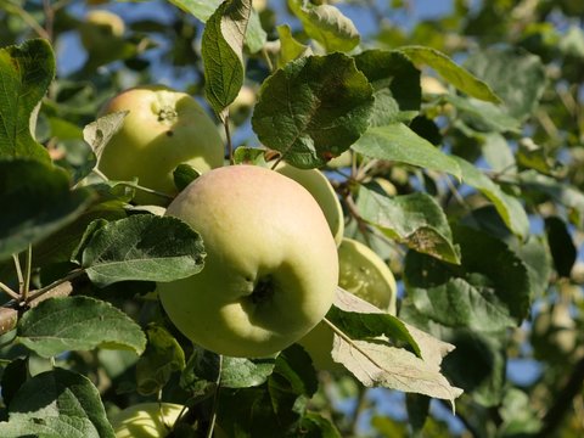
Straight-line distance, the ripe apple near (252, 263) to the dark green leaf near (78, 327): 0.070 m.
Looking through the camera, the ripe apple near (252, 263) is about 0.547 m away.
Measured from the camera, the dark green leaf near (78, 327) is 0.552 m away.
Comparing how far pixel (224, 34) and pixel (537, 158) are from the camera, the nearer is pixel (224, 34).
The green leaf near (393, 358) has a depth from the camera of 0.616 m.
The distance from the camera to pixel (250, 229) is 0.549 m.
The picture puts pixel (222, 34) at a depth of 0.588 m.
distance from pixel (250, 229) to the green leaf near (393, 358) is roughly 0.102 m
